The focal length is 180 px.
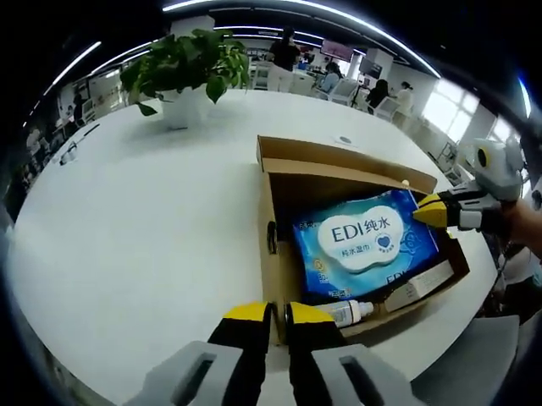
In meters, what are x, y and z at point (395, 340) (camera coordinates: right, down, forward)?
(0.157, 0.162, 0.160)

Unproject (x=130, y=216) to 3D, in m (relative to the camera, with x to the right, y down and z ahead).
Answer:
(-0.238, -0.005, 0.211)

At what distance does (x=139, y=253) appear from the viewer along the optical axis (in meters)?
0.18

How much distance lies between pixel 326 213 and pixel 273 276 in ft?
0.39

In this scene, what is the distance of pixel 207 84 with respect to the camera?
27.0cm

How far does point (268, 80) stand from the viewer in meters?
2.05

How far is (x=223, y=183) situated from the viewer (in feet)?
0.93

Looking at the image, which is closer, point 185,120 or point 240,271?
point 240,271

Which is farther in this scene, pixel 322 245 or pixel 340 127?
pixel 340 127

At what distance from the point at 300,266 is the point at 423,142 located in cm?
483.0

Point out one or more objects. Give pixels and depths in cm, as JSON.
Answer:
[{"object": "white tabletop", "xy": [144, 220], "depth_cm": 21.4}]

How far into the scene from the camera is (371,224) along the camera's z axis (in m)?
0.19

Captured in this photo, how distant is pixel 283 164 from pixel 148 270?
0.775 ft

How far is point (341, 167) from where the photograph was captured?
13.36 inches

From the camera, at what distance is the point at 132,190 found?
0.795 feet

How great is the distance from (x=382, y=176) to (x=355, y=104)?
3623 millimetres

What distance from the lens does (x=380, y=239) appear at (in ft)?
0.58

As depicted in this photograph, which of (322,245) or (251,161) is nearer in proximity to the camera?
(322,245)
